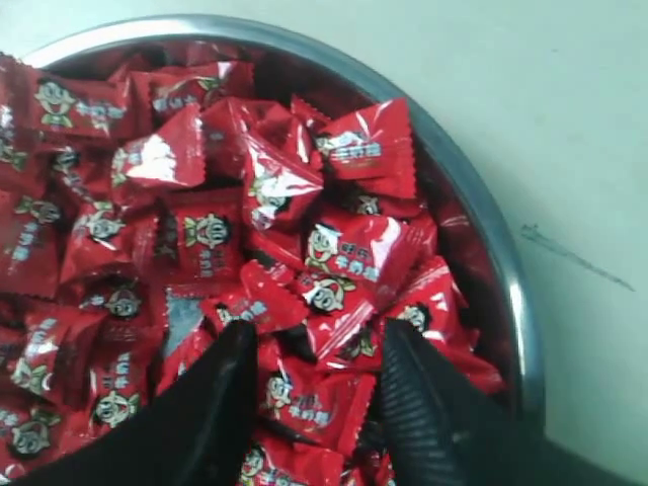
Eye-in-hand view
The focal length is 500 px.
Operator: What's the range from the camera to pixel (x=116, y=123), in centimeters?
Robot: 16.2 centimeters
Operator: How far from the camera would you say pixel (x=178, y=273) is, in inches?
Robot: 7.2 inches
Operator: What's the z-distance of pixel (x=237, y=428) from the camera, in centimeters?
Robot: 9.6 centimeters
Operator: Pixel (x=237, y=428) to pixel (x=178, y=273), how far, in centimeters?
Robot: 9.5 centimeters
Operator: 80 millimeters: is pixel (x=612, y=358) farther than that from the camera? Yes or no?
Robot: Yes
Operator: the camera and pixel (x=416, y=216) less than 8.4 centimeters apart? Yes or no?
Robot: No
